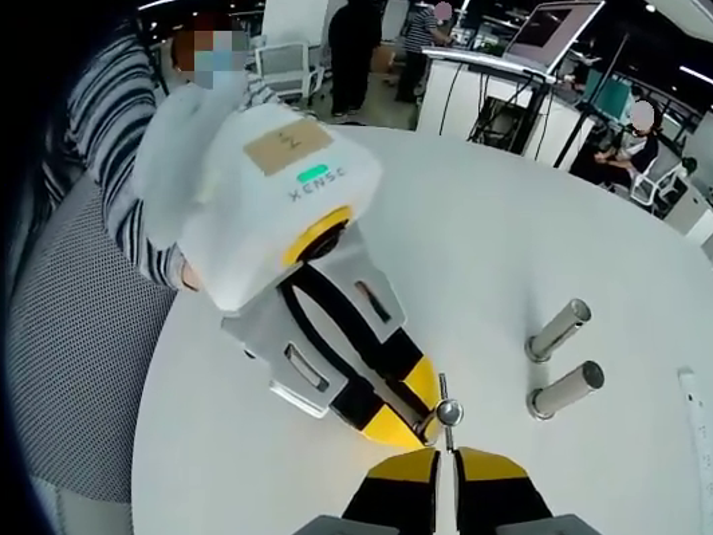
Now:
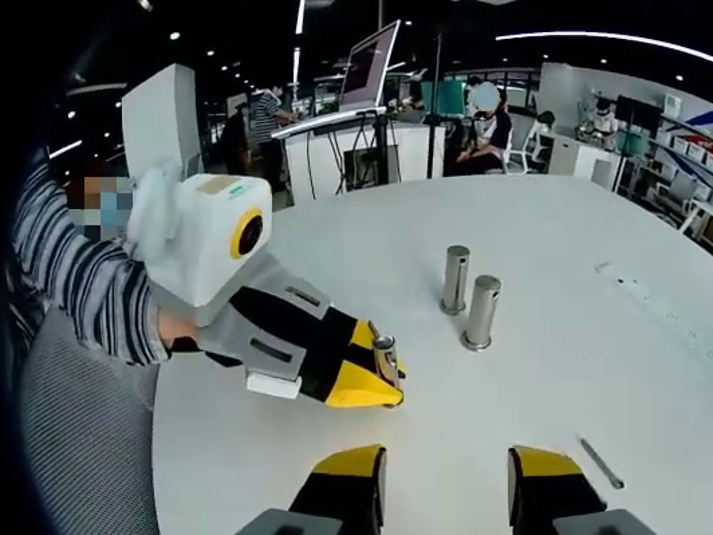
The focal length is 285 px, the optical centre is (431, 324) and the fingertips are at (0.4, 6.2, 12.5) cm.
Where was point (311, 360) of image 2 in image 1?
[349, 394]
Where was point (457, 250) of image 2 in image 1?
[579, 308]
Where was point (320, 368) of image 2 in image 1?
[356, 406]
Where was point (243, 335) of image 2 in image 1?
[279, 338]
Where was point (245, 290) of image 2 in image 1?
[304, 271]
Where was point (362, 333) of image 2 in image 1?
[423, 377]
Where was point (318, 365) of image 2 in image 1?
[354, 402]
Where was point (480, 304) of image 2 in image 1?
[572, 385]
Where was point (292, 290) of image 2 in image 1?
[363, 287]
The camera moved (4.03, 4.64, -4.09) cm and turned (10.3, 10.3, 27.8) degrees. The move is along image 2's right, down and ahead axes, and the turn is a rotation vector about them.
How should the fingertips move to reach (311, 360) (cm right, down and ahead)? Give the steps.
Match in image 1: (349, 394)
Lens distortion: small
Corrected for the turn = (349, 394) rotated by (-10.3, -10.3, -27.8) degrees = (346, 505)
Disparity in y = 505 − 360 = 145 px
Pixels from centre = 505 − 324 = 181 px
Depth = (focal length × move down − pixels from centre × move ahead) / disparity = (285 × 4.64 − 181 × (-4.09)) / 145 = (1322.4 − (-740.29)) / 145 = 2062.69 / 145 = 14.2 cm
Right of the camera ≈ -6.4 cm
Down from the camera ≈ 1.9 cm
Offset = (right, down, depth) − fingertips = (-6.4, 1.9, 14.2) − (0.4, 6.2, 12.5) = (-6.8, -4.3, 1.7) cm
Between the fingers? no
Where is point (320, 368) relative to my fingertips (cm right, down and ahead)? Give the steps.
Match in image 1: (356, 406)
Lens distortion: small
Corrected for the turn = (356, 406) rotated by (-10.3, -10.3, -27.8) degrees = (359, 513)
Disparity in y = 513 − 368 = 145 px
Pixels from centre = 513 − 324 = 189 px
Depth = (focal length × move down − pixels from centre × move ahead) / disparity = (285 × 4.64 − 189 × (-4.09)) / 145 = (1322.4 − (-773.01)) / 145 = 2095.41 / 145 = 14.5 cm
Right of the camera ≈ -6.0 cm
Down from the camera ≈ 2.4 cm
Offset = (right, down, depth) − fingertips = (-6.0, 2.4, 14.5) − (0.4, 6.2, 12.5) = (-6.4, -3.8, 2.0) cm
Between the fingers? no
